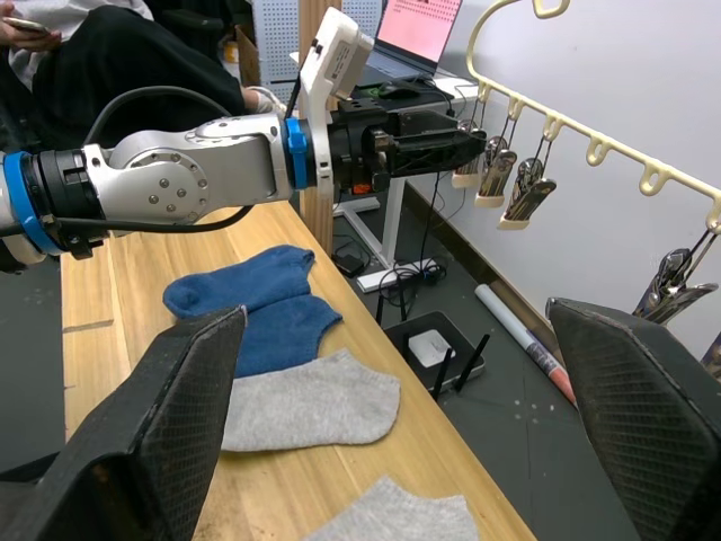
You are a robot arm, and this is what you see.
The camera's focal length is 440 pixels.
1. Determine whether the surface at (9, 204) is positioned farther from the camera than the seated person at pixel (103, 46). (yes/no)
No
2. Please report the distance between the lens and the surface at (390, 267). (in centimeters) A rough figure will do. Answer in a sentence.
The range from the camera to the surface at (390, 267) is 145 cm.
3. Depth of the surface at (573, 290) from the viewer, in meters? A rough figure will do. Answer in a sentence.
Relative to the camera, the surface at (573, 290) sits at a depth of 1.15 m.
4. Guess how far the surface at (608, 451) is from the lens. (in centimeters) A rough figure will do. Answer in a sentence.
From where the picture was taken, the surface at (608, 451) is about 8 cm away.
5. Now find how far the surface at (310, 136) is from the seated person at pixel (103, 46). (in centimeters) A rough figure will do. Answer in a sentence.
Between the seated person at pixel (103, 46) and the surface at (310, 136), the distance is 77 cm.
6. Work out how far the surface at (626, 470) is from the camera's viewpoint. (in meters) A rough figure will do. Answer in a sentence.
From the lens, the surface at (626, 470) is about 0.08 m away.
